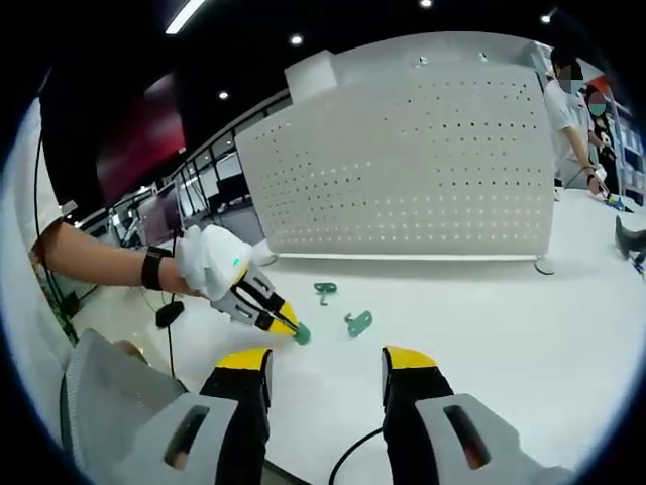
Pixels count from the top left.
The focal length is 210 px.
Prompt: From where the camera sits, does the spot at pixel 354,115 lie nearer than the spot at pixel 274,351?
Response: No.

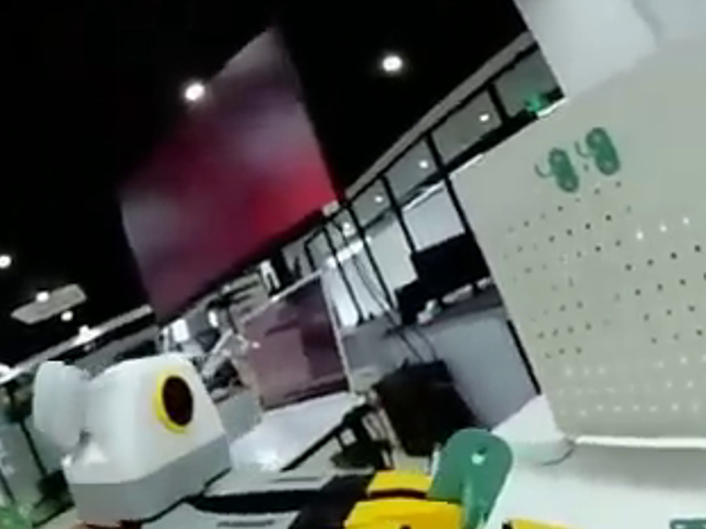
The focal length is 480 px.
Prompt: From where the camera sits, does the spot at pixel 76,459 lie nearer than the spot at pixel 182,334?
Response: Yes.

